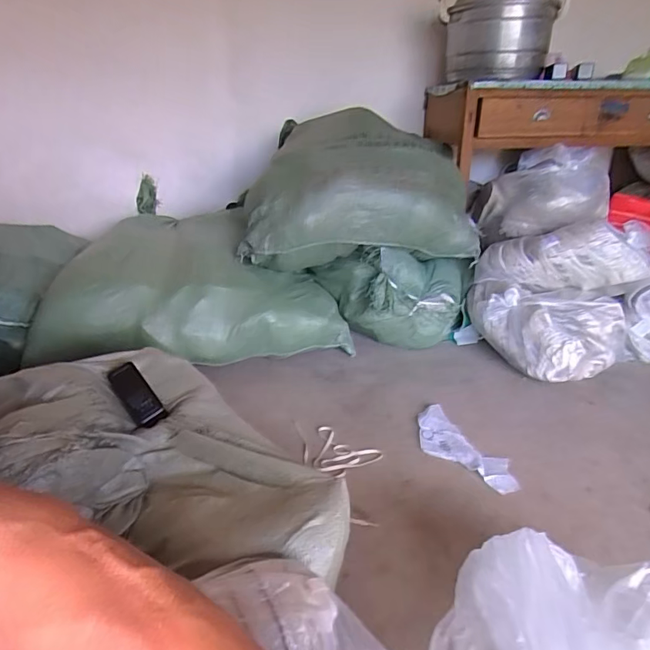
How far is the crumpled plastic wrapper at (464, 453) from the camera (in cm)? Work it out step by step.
Edges: (419, 413), (516, 491)
Real span ≈ 29.1 cm
Apparent span = √((516 - 419)² + (491 - 413)²) = 124 px
Focal length ≈ 470 px
Depth = focal length × real span / apparent span = 470 × 29.1 / 124 = 110.3 cm
